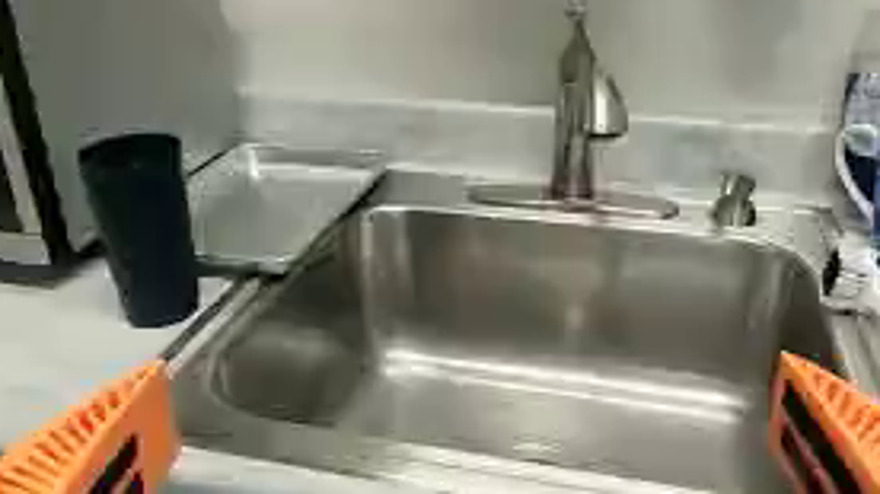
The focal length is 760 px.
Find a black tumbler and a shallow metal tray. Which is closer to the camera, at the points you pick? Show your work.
Black tumbler: at (141, 231), depth ≈ 67.5 cm
Shallow metal tray: at (288, 215), depth ≈ 93.0 cm
Compare the depths: 67.5 < 93.0
Closer to the camera: black tumbler
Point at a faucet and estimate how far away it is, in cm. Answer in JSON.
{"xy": [585, 109], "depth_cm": 88.2}
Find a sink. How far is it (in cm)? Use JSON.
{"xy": [518, 317], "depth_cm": 96.5}
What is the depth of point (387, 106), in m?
1.05
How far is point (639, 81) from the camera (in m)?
0.98
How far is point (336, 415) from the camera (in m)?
0.88
